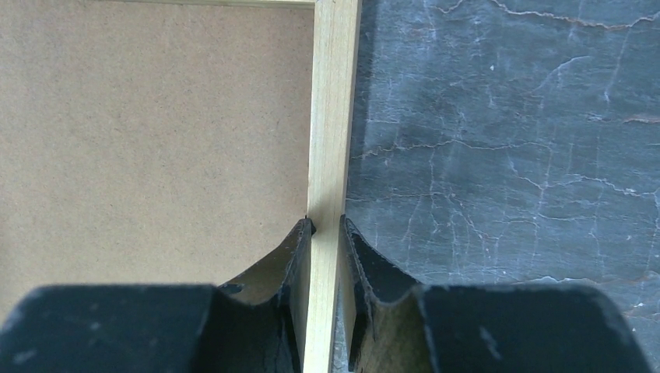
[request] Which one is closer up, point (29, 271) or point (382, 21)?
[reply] Point (382, 21)
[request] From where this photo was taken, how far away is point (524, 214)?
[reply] Roughly 14.8 centimetres
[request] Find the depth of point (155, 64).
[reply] Roughly 14.9 centimetres
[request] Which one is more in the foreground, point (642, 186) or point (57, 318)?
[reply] Point (57, 318)
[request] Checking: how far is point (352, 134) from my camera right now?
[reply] Roughly 14.8 centimetres
